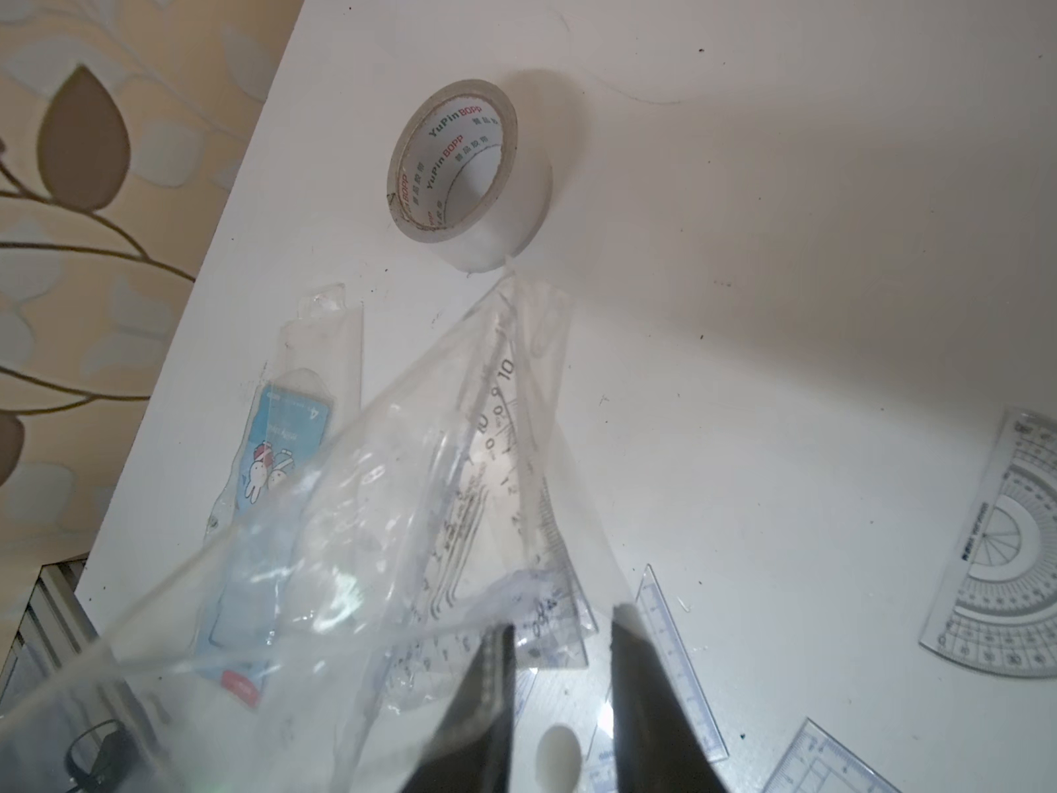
[INFO] gripper opening for the tape roll (centimetres): 10.6
